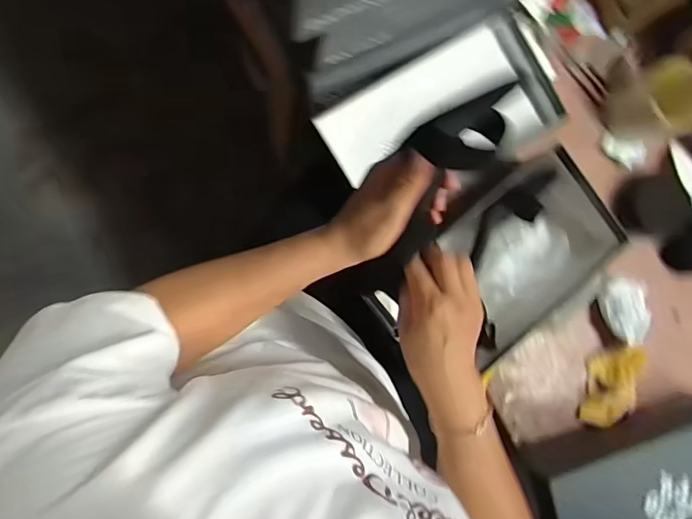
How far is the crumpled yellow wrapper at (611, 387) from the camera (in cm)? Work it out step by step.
Edges: (610, 349), (610, 427)
Real span ≈ 10.9 cm
Span in pixels = 427 − 349 = 78 px
Focal length ≈ 470 px
Distance from the camera = focal length × real span / span in pixels = 470 × 10.9 / 78 = 65.7 cm
